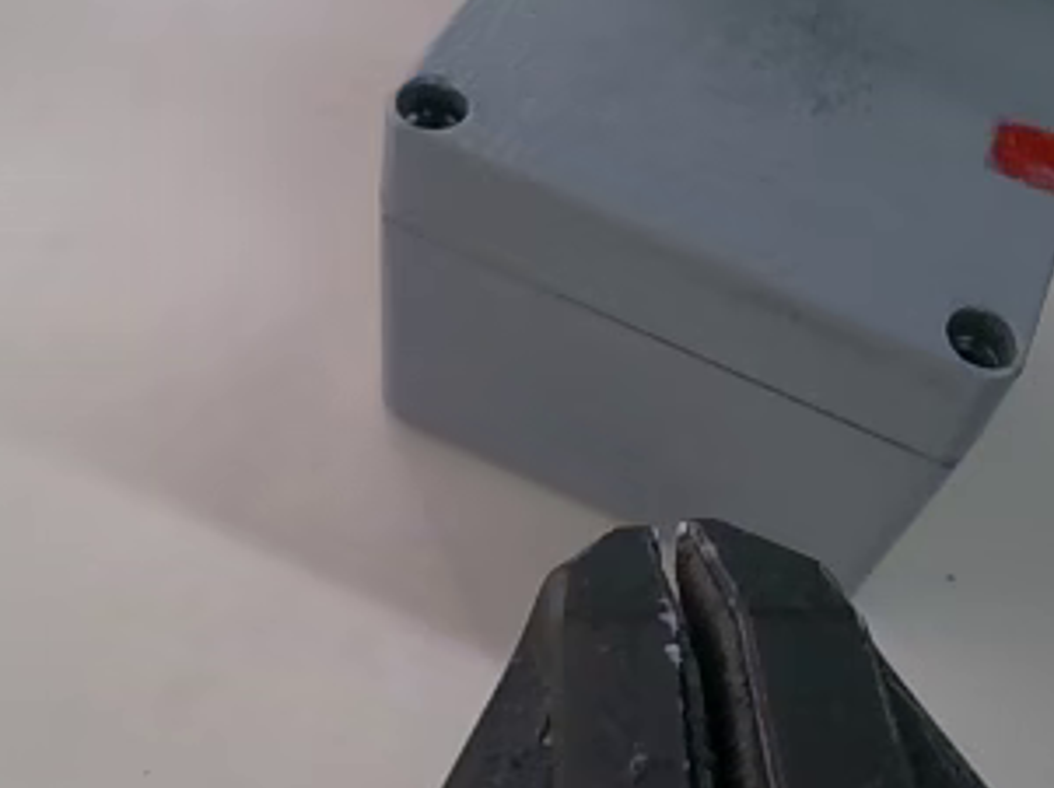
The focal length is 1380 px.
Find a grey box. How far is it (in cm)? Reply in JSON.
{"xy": [740, 145], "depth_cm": 13.7}
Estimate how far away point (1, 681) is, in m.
0.15
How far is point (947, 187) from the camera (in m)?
0.14
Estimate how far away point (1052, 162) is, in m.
0.14
